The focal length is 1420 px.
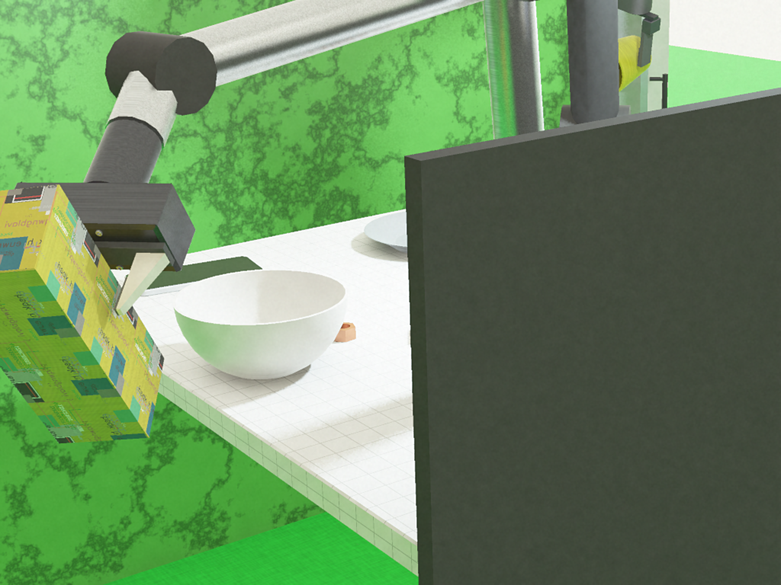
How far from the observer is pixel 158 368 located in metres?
1.071

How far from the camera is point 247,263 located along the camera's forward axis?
5.764 feet

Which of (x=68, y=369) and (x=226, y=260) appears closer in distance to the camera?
(x=68, y=369)

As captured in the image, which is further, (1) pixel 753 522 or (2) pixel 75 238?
(1) pixel 753 522

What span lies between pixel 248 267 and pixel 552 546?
74.1cm

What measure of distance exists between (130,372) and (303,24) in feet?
1.089

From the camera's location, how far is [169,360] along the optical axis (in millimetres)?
1467

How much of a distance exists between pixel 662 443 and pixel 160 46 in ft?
1.670

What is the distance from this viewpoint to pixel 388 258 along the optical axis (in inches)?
70.29

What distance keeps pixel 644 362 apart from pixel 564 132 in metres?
0.209

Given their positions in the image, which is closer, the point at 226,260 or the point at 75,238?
the point at 75,238

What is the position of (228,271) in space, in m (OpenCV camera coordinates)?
(-0.198, -0.026, 1.729)

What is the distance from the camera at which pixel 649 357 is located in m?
1.113

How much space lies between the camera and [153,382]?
3.477ft

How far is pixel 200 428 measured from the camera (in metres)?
2.281

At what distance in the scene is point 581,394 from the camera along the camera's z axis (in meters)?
1.082

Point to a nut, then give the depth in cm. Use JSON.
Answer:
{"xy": [346, 333], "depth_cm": 149.7}

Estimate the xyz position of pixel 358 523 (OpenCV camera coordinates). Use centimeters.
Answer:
(-2.6, 18.7, 114.6)
